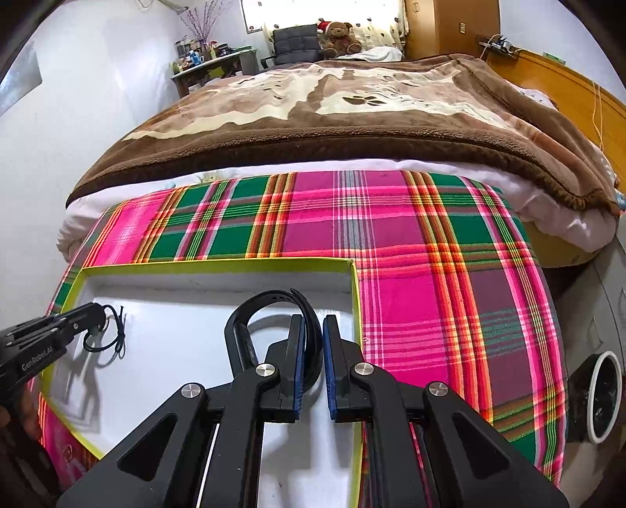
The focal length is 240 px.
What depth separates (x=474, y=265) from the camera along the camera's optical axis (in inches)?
5.96

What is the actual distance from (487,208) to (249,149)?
34.6 centimetres

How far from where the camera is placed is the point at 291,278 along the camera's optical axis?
0.483ft

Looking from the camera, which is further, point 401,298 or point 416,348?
point 401,298

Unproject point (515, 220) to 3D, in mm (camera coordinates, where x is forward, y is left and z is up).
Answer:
(169, -198, 41)

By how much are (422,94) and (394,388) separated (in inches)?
37.66

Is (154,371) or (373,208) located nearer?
(154,371)

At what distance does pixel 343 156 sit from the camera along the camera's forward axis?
0.331m

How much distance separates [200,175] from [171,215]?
176mm

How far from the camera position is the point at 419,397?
0.212 ft

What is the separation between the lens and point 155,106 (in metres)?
1.383

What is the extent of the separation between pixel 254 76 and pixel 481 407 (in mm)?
1742

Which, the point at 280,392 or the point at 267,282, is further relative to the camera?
the point at 267,282

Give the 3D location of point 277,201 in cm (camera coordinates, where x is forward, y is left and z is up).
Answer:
(22.1, 3.2, 5.8)

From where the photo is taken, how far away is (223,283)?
0.157 m

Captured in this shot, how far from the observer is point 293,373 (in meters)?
0.077

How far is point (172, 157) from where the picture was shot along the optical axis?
381mm
